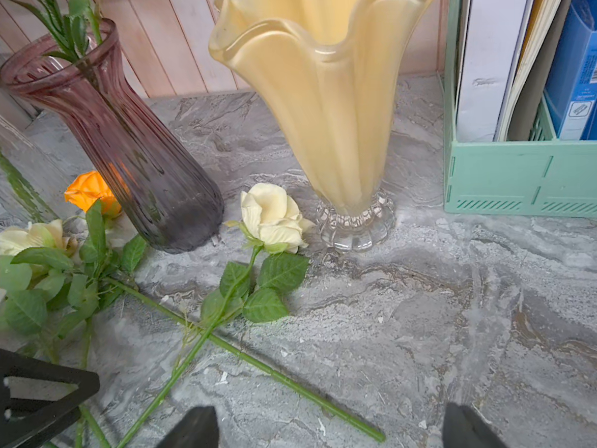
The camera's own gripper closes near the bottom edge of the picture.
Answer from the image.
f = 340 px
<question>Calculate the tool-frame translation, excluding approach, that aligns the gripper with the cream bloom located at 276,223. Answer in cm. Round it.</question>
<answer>To line the gripper up with the cream bloom located at 276,223 in its own frame, it should move 6 cm to the left and 6 cm down.</answer>
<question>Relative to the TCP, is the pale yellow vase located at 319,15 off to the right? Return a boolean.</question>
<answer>false</answer>
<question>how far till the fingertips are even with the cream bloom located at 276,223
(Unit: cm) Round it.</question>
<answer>Around 25 cm to go.</answer>
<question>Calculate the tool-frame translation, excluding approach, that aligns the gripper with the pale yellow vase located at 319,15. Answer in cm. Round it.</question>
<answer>Move 1 cm to the left and 11 cm up.</answer>
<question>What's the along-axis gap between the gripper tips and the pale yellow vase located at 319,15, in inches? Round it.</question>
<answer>Still 10 in.</answer>
